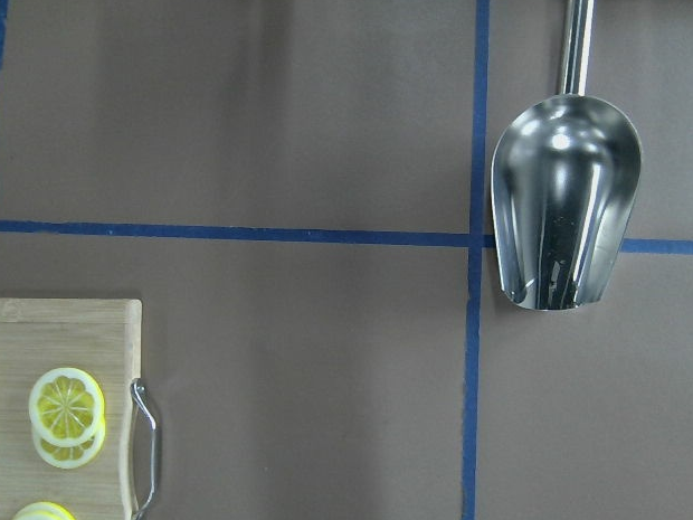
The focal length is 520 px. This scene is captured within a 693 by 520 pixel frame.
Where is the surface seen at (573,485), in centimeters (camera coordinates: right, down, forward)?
(16.5, 16.4, 37.3)

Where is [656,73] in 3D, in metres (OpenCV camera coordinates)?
(0.230, -0.139, 0.382)

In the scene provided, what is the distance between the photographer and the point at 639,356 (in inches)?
14.70

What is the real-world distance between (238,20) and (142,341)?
10.59 inches

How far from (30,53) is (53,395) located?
28.4cm

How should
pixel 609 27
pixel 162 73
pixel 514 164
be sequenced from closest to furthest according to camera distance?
1. pixel 514 164
2. pixel 609 27
3. pixel 162 73

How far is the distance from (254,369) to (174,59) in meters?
0.258

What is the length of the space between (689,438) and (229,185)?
0.389 metres

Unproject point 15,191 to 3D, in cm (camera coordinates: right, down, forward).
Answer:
(-27.6, -5.7, 42.9)

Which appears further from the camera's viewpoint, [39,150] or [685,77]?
[39,150]

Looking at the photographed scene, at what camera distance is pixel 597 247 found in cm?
35.6

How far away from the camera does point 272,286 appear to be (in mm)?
403

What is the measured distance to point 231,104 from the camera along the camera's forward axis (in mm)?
414

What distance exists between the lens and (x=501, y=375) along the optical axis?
1.255 feet

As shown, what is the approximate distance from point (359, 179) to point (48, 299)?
0.262 metres

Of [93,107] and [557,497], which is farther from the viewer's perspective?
[93,107]

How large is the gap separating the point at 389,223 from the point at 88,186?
0.247 metres

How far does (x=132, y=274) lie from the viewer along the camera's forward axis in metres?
0.415

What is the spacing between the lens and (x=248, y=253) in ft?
1.334

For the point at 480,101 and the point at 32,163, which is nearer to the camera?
the point at 480,101

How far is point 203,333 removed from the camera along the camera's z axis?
0.407 m

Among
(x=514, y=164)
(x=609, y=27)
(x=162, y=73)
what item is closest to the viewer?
(x=514, y=164)

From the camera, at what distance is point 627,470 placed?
1.215ft
